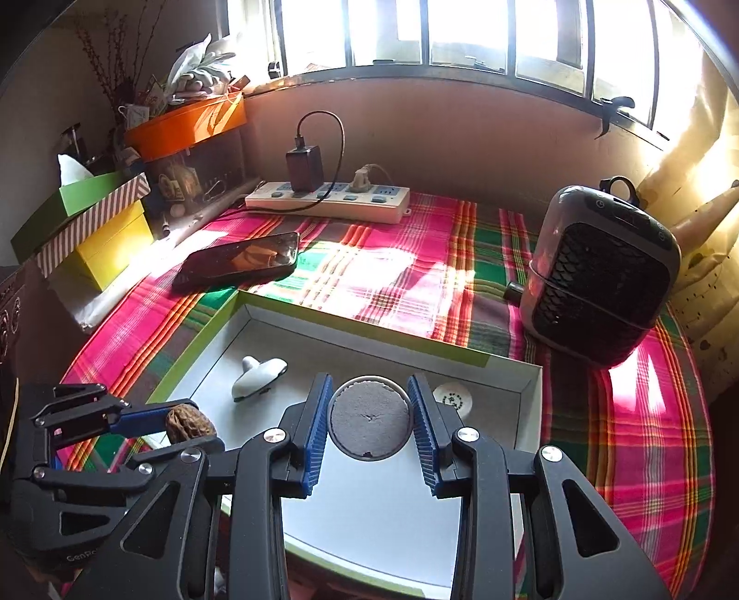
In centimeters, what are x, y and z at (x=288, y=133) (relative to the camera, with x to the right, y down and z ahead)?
(-15.7, -35.6, 47.8)

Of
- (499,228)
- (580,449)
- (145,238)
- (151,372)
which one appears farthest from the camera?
(145,238)

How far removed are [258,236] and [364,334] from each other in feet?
0.810

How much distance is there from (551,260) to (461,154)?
0.327 m

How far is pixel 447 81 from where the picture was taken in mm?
326

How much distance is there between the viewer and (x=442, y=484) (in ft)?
0.212

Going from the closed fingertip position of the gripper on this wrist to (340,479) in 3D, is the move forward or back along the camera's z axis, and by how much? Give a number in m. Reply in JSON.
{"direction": "forward", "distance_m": 0.020}

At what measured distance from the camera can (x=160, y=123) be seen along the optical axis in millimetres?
311

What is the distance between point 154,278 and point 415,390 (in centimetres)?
38.1

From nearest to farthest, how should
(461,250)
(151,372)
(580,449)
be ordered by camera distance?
1. (580,449)
2. (151,372)
3. (461,250)

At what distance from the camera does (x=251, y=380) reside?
17.0cm

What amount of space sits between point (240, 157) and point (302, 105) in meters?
0.179

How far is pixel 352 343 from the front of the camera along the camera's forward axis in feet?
0.690

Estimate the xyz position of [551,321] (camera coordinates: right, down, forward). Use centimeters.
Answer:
(14.0, 0.8, 18.4)

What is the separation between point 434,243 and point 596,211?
0.205 meters

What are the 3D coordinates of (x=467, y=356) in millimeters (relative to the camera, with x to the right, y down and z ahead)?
(65, 30, 174)

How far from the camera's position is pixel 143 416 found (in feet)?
0.373

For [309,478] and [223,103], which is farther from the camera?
[223,103]

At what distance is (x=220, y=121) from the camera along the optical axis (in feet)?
1.257

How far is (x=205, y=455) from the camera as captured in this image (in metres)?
0.066

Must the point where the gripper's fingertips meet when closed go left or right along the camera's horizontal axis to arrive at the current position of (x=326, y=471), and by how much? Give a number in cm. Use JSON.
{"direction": "left", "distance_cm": 2.6}

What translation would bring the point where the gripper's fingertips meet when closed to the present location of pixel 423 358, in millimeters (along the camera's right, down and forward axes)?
(38, -3, 62)

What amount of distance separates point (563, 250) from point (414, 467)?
6.65 inches

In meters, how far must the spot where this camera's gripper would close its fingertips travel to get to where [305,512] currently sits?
0.091

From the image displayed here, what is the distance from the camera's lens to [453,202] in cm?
40.0

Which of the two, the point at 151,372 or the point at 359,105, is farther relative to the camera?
the point at 359,105
